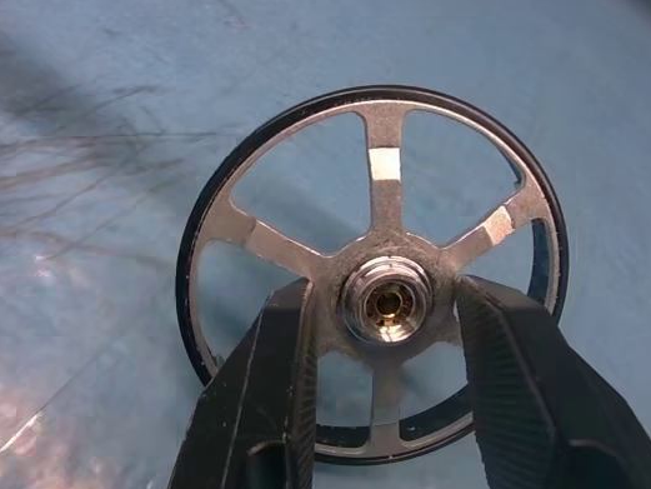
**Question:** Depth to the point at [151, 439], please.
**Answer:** Approximately 11.3cm

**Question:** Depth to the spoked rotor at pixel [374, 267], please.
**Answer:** Approximately 9.8cm

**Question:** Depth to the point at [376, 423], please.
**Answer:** Approximately 10.8cm

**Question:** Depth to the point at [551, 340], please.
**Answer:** Approximately 7.2cm

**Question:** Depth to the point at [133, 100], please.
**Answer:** Approximately 16.0cm

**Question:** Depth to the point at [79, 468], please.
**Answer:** Approximately 10.8cm

